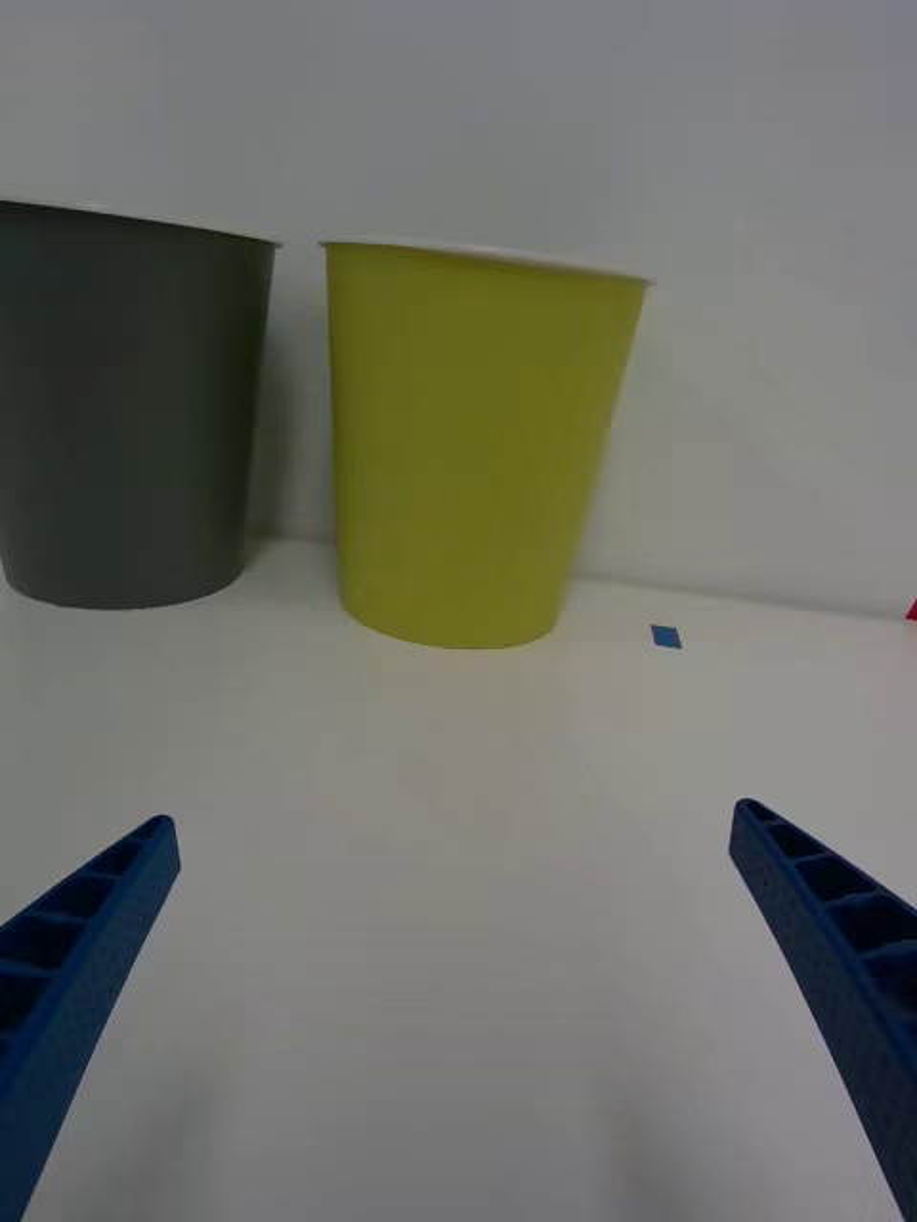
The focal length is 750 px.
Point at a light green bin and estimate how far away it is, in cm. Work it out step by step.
Position in the image: (476, 449)
Edge pixels: (439, 645), (488, 257)
Apparent span = √((488 − 439)² + (645 − 257)²) = 391 px
Real span ≈ 22.6 cm
Distance = focal length × real span ÷ apparent span = 750 × 22.6 ÷ 391 = 43.4 cm
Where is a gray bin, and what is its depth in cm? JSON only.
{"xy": [132, 432], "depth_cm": 42.9}
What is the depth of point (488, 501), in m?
0.437
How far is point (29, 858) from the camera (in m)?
0.273
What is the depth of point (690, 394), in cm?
56.4
